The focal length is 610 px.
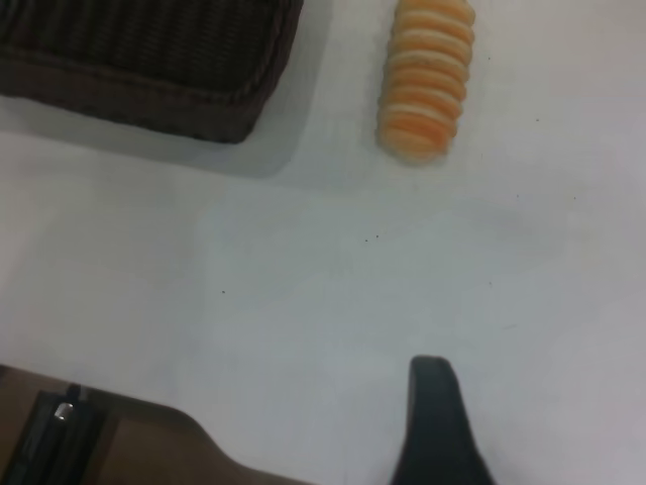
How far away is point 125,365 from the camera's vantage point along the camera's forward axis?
0.440 meters

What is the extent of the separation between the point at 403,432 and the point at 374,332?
70 mm

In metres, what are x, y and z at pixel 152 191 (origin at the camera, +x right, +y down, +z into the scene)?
(-0.129, -0.044, 0.481)

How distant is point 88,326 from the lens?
0.450 metres

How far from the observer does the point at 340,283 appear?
1.476ft

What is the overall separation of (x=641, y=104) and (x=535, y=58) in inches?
3.49

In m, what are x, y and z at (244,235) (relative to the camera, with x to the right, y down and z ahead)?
(-0.055, -0.009, 0.465)

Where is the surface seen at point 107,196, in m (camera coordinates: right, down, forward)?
(-0.164, -0.040, 0.481)

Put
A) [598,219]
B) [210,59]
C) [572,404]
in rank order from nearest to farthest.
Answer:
[572,404], [598,219], [210,59]

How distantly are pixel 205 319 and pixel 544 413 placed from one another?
243 millimetres

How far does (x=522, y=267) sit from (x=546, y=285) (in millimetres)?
21

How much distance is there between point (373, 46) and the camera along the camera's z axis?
1.676 feet

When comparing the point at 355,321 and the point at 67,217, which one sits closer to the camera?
the point at 355,321

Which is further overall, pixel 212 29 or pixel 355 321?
pixel 212 29

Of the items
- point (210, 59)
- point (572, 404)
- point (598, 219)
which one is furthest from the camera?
point (210, 59)

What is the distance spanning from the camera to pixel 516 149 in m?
0.476

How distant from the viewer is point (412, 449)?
91 millimetres

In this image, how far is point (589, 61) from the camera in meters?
0.496

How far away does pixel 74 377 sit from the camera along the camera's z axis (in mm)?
438

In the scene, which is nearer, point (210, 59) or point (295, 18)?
point (295, 18)

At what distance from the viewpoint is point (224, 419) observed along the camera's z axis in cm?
42.4

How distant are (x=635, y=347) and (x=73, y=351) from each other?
394mm

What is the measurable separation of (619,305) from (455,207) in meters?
0.132
